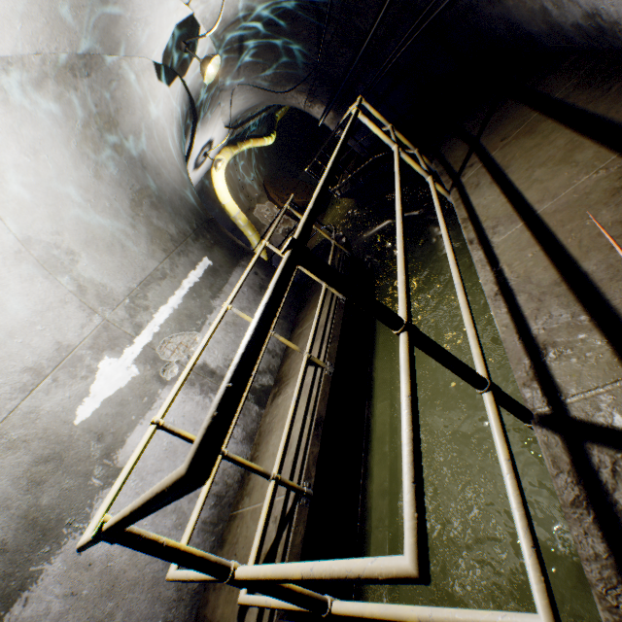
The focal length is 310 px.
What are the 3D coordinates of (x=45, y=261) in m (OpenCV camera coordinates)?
(-2.74, -0.51, 3.21)

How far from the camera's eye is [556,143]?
2.19m

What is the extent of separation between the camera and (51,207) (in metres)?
3.29

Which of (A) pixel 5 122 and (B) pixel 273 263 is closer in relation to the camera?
(A) pixel 5 122

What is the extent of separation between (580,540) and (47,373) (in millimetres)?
3926

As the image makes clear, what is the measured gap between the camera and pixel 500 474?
2.25 m

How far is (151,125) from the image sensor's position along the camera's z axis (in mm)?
4719

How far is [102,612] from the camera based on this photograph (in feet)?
8.03

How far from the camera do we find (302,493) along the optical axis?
2.43 m

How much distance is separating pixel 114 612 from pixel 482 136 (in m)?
5.48

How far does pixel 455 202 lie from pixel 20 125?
13.6ft

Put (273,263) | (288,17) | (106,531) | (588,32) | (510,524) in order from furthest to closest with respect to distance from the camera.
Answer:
(273,263), (288,17), (588,32), (510,524), (106,531)

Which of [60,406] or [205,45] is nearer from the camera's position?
[60,406]

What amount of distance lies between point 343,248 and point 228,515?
404 centimetres

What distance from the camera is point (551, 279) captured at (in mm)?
1610

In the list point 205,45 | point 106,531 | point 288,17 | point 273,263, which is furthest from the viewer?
point 273,263

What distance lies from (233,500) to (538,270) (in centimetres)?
356

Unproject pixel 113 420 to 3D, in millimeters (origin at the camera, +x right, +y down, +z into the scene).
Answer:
(-2008, 1110, 3158)

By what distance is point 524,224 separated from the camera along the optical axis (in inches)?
78.9

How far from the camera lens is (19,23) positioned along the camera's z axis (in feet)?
8.07

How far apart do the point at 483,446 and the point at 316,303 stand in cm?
310

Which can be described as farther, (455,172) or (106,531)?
(455,172)

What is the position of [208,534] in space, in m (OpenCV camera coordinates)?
(-1.03, 2.24, 3.12)
